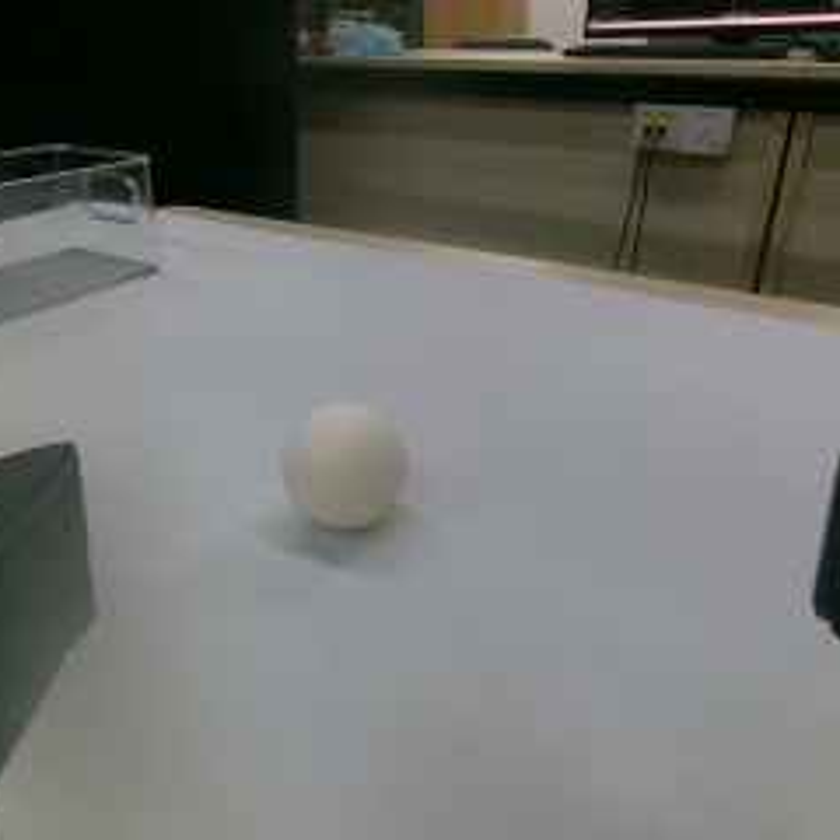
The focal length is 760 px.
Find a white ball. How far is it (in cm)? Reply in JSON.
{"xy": [341, 449], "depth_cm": 22.7}
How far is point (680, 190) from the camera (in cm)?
144.6
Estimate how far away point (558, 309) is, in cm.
42.5
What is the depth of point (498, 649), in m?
0.200
